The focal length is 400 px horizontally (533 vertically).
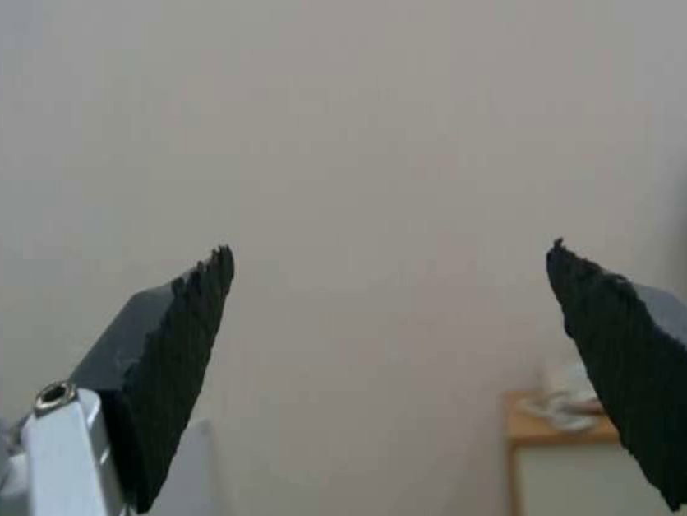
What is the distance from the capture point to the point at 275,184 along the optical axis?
131.6 centimetres

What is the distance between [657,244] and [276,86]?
113.6 centimetres

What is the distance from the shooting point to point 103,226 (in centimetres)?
156.7

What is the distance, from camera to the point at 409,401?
3.833ft

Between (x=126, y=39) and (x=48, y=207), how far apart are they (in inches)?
24.57

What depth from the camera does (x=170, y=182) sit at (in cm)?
145.8

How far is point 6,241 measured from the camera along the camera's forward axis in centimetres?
175.1

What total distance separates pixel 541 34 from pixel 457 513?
1.020 meters

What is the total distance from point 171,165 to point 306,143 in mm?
533

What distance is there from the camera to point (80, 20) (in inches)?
62.48

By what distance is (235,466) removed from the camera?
1366mm

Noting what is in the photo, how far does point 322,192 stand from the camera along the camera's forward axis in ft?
4.138

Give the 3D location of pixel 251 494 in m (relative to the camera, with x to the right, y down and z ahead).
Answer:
(-0.309, 0.599, 1.344)

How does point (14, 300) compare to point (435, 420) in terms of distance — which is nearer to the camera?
point (435, 420)

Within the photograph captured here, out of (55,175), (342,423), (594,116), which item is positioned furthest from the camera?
(55,175)

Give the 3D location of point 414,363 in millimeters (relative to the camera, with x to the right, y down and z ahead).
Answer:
(211, 233, 1163)

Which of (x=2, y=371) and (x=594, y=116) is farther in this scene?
(x=2, y=371)

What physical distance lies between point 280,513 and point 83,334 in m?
0.961

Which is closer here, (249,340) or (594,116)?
(594,116)

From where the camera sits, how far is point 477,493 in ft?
3.624

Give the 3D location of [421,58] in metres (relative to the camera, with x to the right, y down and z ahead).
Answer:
(0.226, -0.435, 1.151)

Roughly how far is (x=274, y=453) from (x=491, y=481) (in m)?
0.682

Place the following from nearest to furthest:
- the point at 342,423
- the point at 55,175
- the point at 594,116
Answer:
1. the point at 594,116
2. the point at 342,423
3. the point at 55,175
